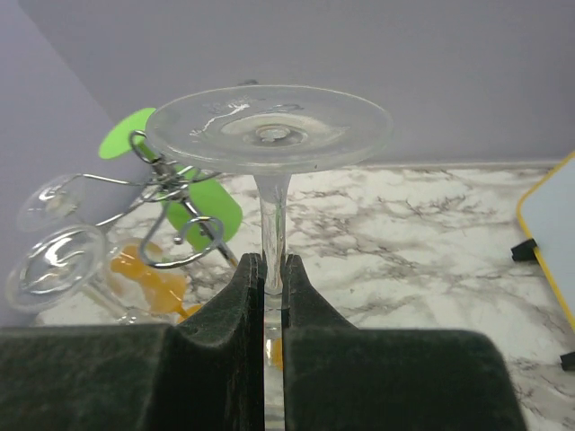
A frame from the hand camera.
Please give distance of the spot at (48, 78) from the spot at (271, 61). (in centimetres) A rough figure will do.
about 53 cm
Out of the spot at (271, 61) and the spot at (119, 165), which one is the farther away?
the spot at (119, 165)
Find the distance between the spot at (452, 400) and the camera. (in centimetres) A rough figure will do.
about 3 cm
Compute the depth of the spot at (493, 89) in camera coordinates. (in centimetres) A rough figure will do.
about 54 cm
